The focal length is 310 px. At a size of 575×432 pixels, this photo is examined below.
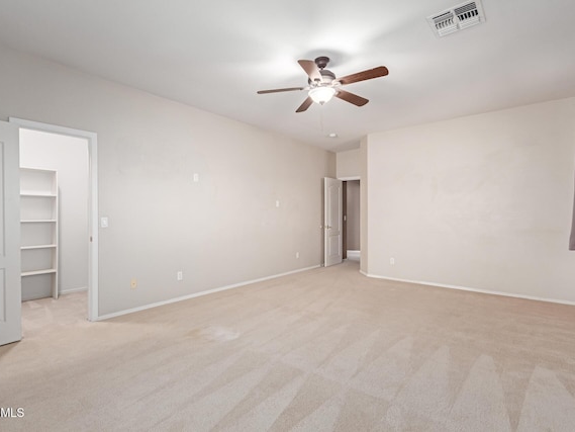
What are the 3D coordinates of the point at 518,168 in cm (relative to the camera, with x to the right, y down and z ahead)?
(332, -68, 456)

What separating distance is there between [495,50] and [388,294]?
3.21m

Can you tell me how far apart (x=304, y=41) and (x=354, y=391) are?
2804 millimetres

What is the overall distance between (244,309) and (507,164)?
4.31m

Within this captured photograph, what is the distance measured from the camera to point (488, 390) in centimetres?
215

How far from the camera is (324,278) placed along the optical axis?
225 inches

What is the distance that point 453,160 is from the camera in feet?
16.7

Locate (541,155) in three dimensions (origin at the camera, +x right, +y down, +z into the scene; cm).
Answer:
(351, -84, 441)

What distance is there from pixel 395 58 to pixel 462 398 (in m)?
2.91

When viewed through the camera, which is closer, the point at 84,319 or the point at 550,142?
the point at 84,319

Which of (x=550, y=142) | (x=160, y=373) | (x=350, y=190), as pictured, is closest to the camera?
(x=160, y=373)

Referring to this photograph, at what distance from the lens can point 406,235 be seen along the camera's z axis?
220 inches

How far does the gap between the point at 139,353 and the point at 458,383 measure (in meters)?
2.50

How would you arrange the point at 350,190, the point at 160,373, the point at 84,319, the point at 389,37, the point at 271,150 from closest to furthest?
the point at 160,373 → the point at 389,37 → the point at 84,319 → the point at 271,150 → the point at 350,190

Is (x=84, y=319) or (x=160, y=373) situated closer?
(x=160, y=373)

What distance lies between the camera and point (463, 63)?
3159 mm

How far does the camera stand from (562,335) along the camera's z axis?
124 inches

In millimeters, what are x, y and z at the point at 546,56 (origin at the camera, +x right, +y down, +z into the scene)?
(2485, -1538, 3063)

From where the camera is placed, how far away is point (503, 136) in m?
4.66

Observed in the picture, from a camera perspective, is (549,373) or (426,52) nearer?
(549,373)

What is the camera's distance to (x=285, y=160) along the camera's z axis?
20.1 feet

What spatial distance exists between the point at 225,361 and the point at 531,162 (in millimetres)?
4822

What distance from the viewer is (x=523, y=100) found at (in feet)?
14.0
